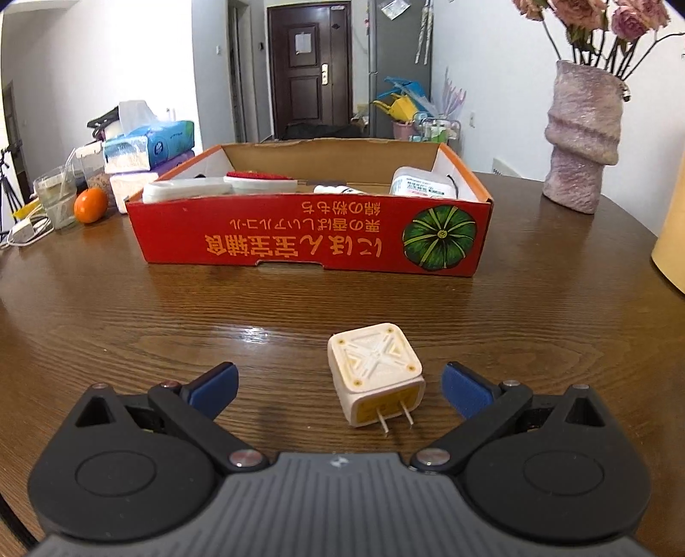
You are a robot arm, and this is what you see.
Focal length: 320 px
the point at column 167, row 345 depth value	20.5 cm.
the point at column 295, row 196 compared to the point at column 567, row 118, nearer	The point at column 295, row 196.
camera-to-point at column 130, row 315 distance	23.0 cm.
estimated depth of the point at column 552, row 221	37.1 cm.
